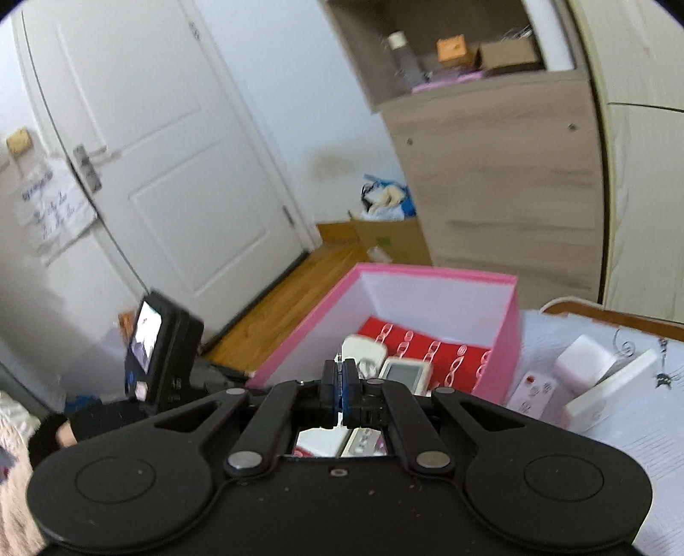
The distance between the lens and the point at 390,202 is 43.4 inches.
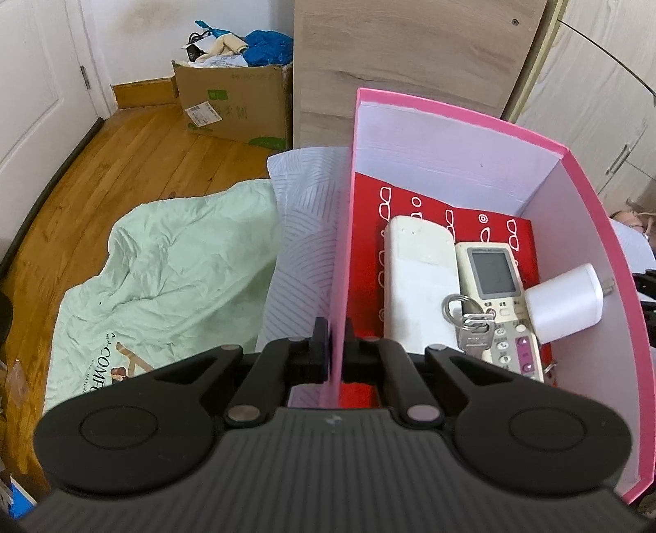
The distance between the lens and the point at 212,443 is 1.9 inches.
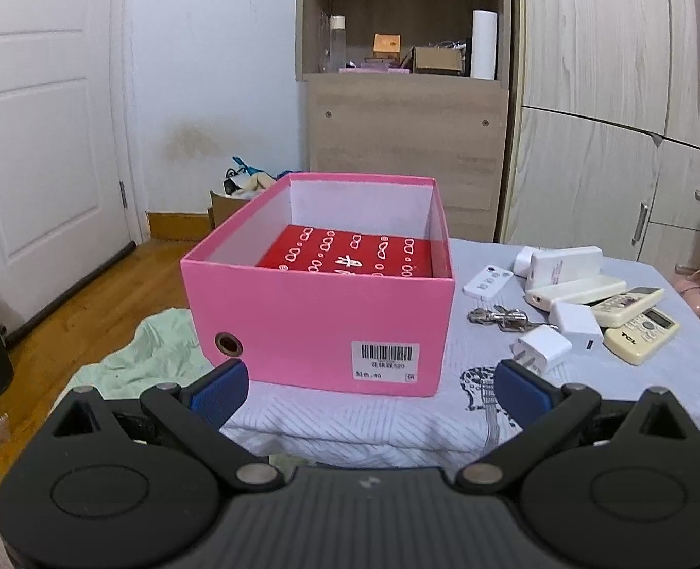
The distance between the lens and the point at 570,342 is 12.6 inches.
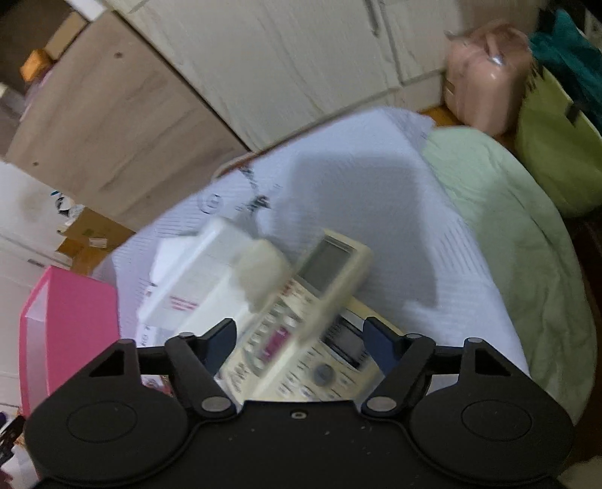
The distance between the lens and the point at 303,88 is 19.4 inches.
